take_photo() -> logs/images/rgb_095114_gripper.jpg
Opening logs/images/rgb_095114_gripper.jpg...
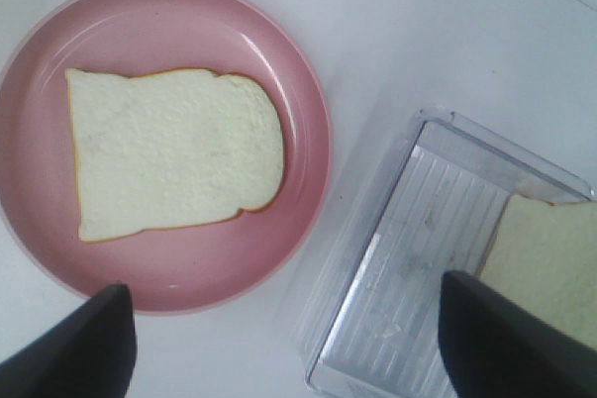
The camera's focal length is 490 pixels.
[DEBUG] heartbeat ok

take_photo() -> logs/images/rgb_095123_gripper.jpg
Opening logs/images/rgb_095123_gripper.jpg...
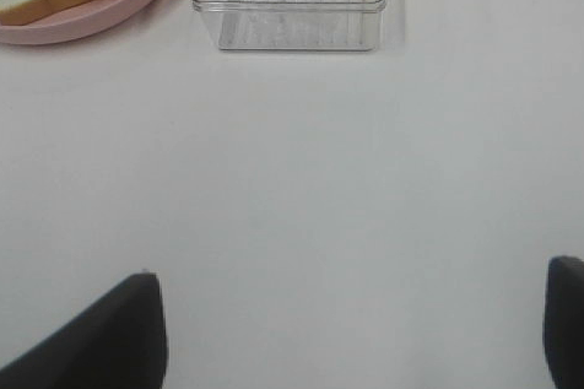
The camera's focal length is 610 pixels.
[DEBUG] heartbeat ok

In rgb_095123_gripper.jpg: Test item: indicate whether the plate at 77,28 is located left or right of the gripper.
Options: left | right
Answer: left
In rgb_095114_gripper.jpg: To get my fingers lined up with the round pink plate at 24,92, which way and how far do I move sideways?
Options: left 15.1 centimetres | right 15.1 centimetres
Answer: left 15.1 centimetres
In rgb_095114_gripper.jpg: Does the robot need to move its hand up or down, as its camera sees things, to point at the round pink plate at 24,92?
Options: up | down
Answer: up
